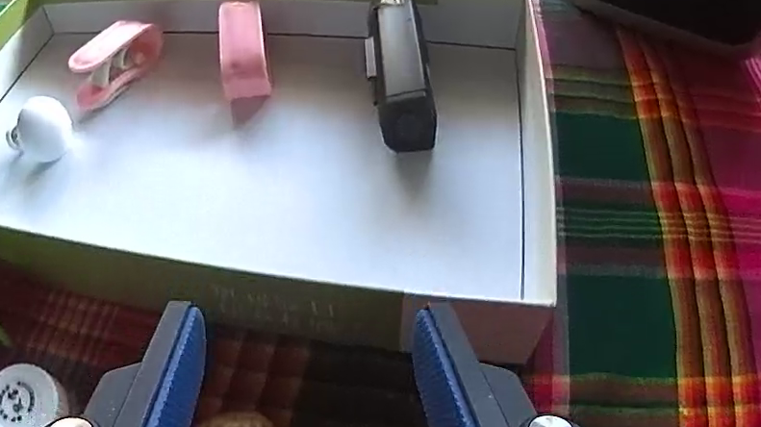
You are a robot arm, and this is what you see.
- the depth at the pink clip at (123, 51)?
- 25.0 cm
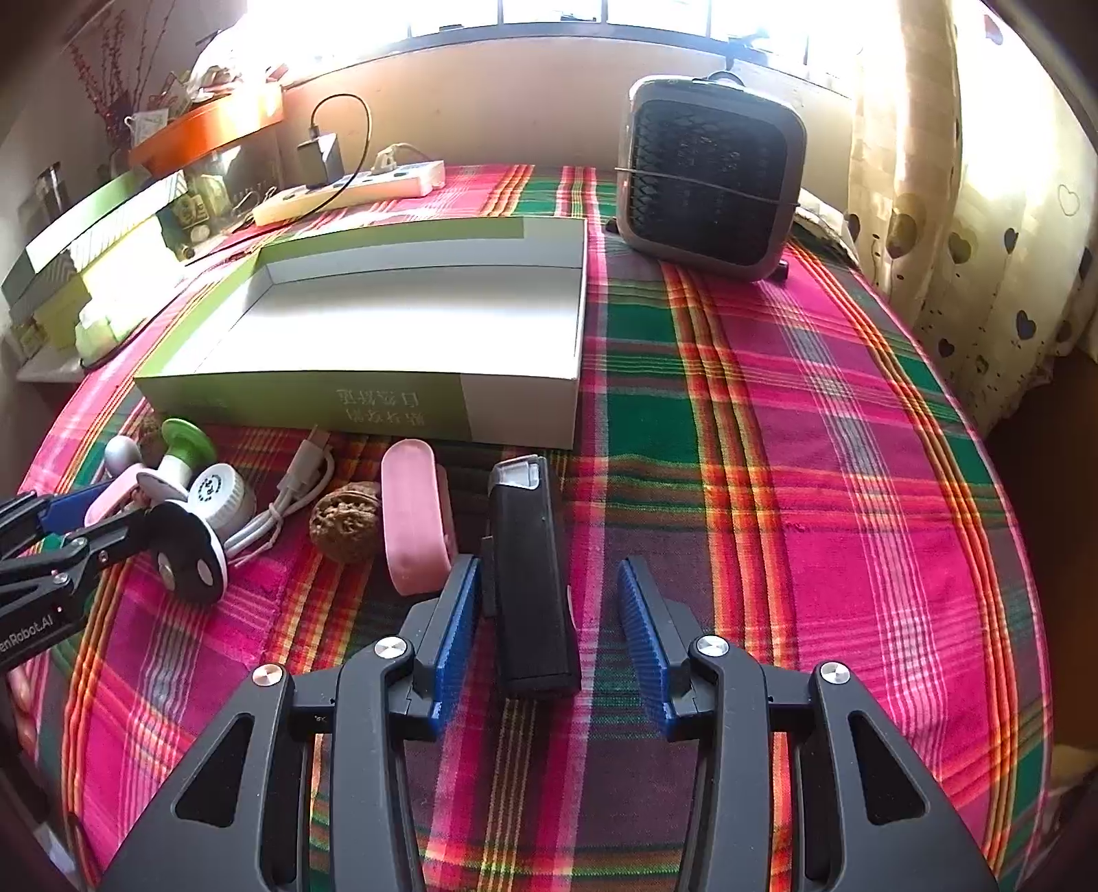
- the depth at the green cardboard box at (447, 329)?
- 20.6 cm
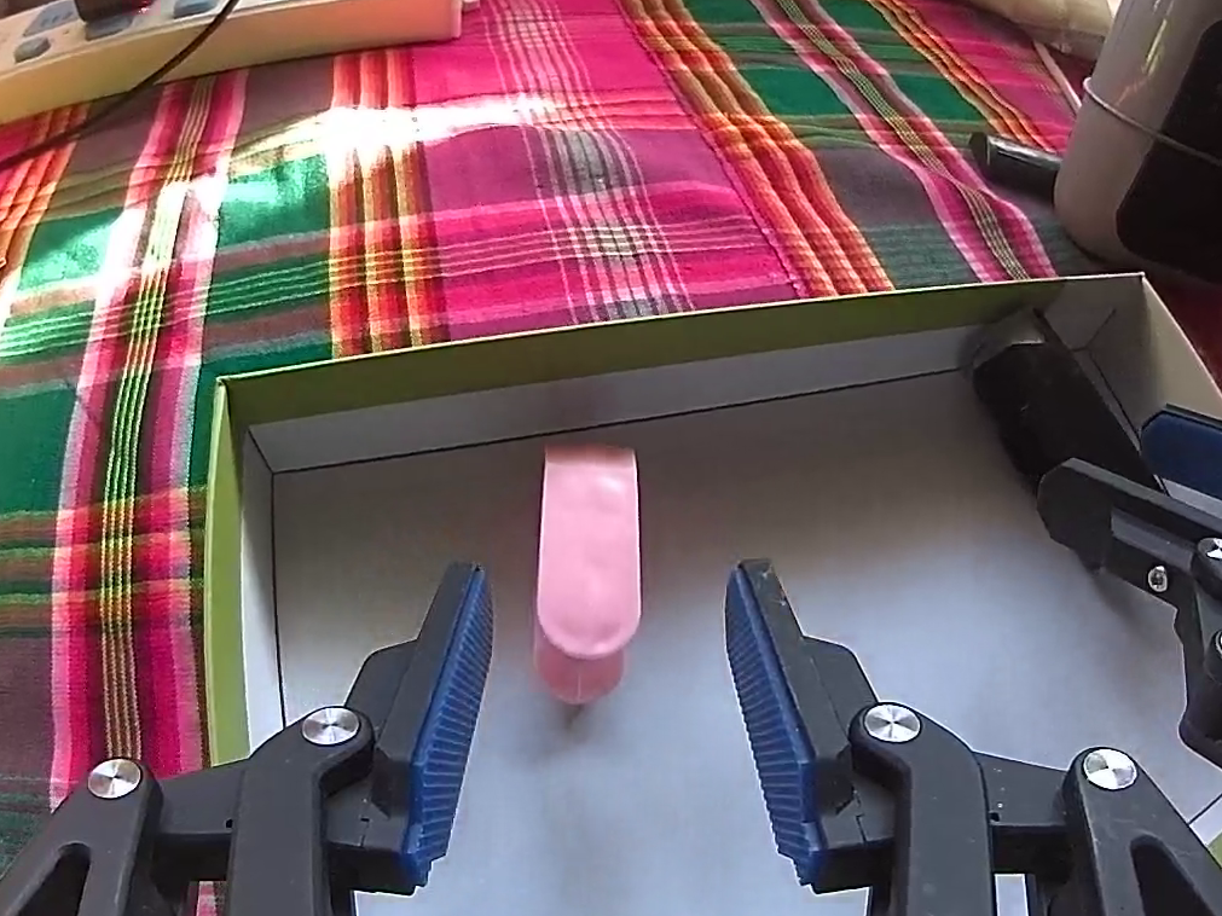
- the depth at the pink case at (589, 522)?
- 13.2 cm
